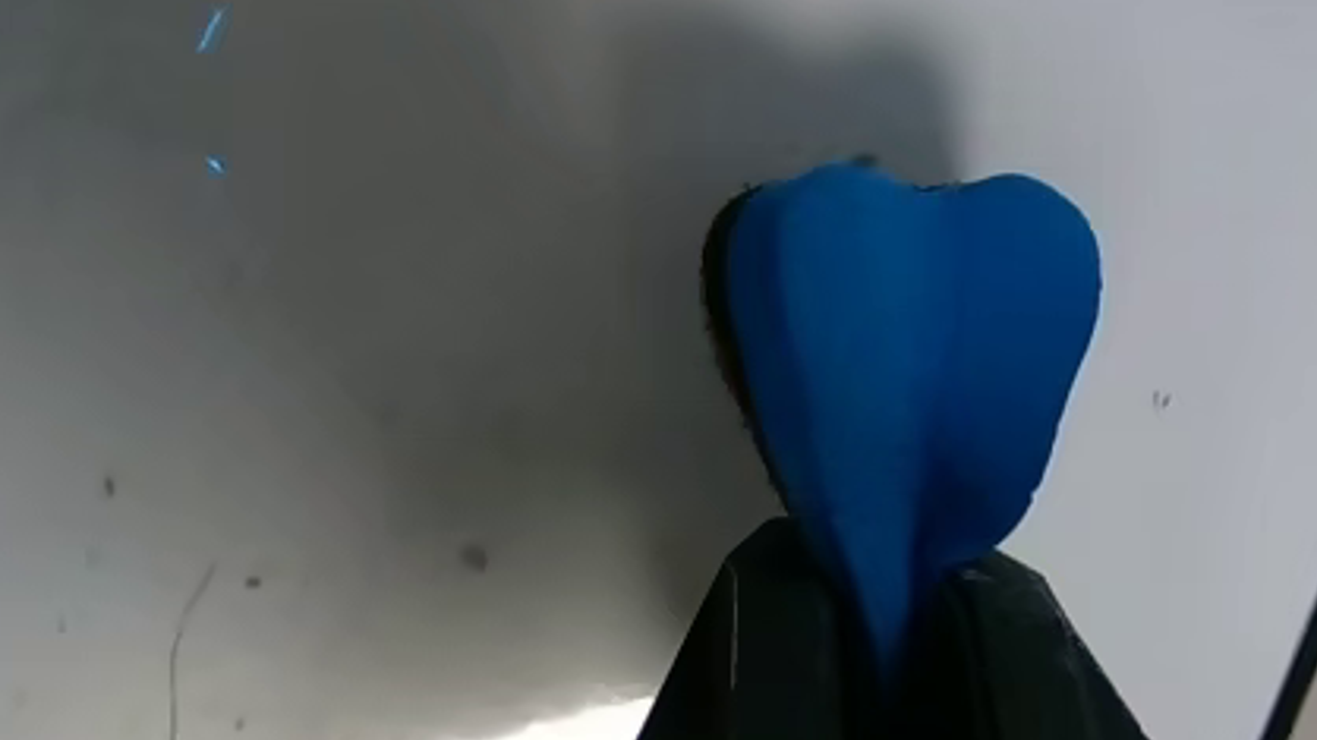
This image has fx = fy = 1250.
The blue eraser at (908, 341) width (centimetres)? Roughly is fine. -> 3 centimetres
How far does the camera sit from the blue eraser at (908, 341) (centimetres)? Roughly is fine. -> 11 centimetres
